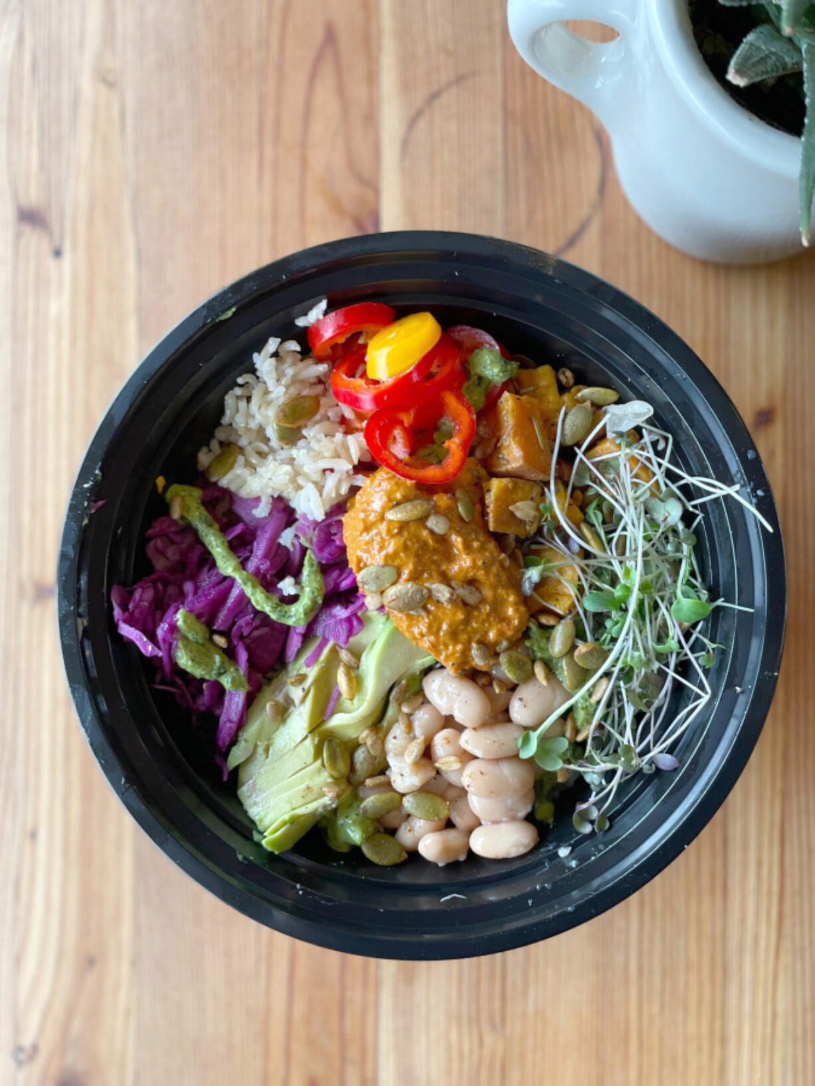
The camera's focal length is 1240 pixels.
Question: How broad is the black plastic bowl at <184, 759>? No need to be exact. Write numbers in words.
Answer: eighteen centimetres

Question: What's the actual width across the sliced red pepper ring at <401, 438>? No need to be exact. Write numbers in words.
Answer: three centimetres

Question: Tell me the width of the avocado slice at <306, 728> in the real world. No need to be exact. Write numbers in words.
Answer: three centimetres

